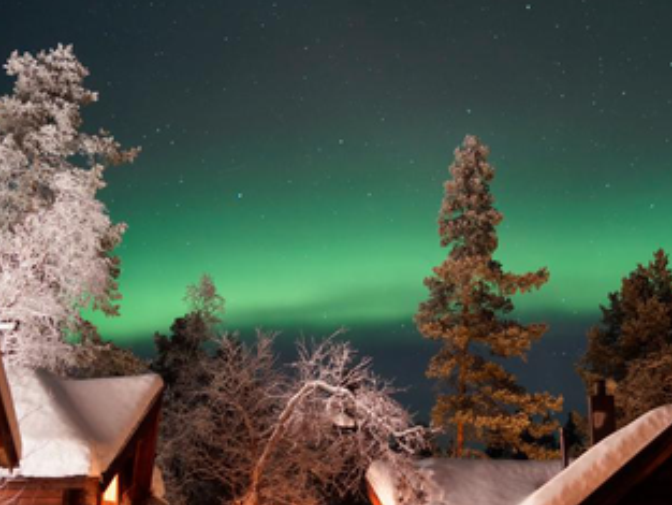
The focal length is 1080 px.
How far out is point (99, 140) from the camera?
36803 millimetres

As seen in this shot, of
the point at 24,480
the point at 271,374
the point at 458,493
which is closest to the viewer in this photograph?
the point at 24,480

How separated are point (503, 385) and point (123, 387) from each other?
65.0 feet

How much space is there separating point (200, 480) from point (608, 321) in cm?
1795

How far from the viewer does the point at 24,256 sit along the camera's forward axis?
27.9m

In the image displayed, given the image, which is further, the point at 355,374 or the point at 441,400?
the point at 441,400

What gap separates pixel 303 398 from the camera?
2791 cm

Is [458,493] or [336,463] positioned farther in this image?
[336,463]

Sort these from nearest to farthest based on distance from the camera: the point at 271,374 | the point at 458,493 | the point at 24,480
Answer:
the point at 24,480 → the point at 458,493 → the point at 271,374

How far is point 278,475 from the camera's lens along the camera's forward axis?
3617cm

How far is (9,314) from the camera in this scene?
84.9ft

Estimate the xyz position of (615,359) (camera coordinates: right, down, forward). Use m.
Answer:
(11.34, 4.39, 43.36)

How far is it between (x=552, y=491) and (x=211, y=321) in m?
29.1

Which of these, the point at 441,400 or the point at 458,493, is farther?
the point at 441,400

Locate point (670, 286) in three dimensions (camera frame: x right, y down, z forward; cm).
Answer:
(1381, 144, 4370)

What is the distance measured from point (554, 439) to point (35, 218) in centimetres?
3887

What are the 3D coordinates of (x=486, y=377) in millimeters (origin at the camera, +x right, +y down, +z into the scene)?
(5658, 4696, 40622)

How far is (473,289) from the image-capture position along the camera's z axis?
4145 cm

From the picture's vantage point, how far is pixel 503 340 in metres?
40.5

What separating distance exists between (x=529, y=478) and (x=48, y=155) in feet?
61.4

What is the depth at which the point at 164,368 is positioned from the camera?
1883 inches

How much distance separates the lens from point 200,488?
46.2 metres

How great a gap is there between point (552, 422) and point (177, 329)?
17630 mm
